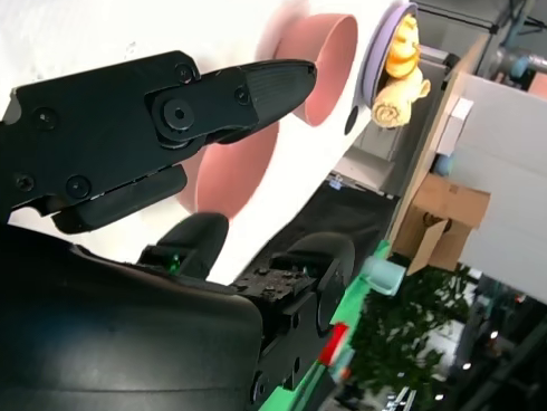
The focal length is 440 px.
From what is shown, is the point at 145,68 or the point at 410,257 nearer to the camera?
the point at 145,68

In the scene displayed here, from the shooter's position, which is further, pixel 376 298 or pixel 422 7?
pixel 376 298

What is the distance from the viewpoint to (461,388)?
4950 millimetres

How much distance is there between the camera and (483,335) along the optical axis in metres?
4.82

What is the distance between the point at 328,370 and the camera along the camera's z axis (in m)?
1.18

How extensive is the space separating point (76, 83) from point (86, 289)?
35 millimetres

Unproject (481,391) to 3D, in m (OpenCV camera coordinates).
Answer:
(2.276, 2.035, 4.769)

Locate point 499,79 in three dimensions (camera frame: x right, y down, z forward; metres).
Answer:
(1.023, -0.568, 1.984)

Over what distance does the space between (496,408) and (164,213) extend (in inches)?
218.47

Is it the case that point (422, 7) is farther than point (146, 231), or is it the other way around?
point (422, 7)

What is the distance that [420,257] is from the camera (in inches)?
75.58

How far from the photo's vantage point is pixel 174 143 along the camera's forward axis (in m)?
0.09

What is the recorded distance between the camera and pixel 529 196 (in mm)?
1898

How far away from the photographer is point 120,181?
8.0 cm

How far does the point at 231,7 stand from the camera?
1.180 ft

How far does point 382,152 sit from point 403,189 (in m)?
0.17

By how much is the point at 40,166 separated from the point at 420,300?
3531 millimetres

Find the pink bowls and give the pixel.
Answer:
(318,64)
